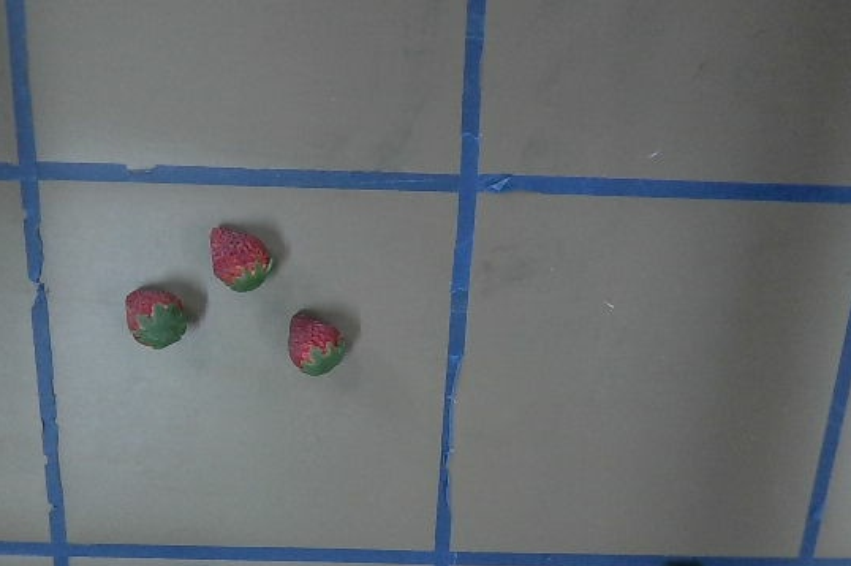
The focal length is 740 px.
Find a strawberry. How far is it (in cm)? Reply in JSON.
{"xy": [241, 260], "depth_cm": 39.1}
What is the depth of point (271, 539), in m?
0.47
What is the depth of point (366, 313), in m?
0.43
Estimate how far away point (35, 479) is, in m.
0.45
